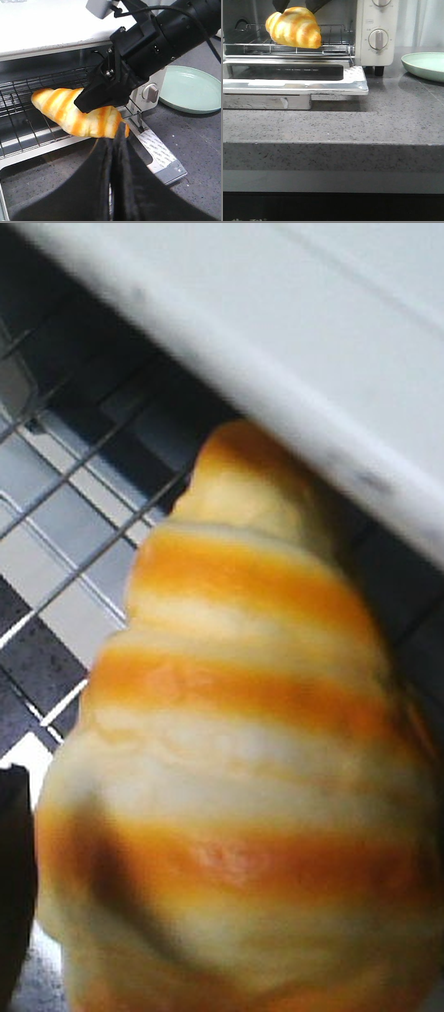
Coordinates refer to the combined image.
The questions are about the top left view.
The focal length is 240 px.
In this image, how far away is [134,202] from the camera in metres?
0.066

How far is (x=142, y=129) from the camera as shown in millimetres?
435

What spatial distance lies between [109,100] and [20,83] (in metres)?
0.287

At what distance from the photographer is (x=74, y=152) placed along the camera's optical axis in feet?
1.420

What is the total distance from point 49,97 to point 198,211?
33.5 cm

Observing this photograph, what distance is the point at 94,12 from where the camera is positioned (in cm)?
27.1

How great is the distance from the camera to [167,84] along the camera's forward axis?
2.050ft

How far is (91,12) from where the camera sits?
27.3cm

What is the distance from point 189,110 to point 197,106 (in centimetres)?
5.0

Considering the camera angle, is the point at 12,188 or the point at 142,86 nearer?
the point at 12,188

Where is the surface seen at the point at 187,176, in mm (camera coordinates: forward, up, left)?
(412, -113, -131)

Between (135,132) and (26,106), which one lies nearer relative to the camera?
(135,132)

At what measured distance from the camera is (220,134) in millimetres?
501

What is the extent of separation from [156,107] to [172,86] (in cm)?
10.0

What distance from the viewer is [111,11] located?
274 mm

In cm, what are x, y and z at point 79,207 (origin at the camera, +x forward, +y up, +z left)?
(6.2, -2.4, 0.8)

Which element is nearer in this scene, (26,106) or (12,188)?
(12,188)
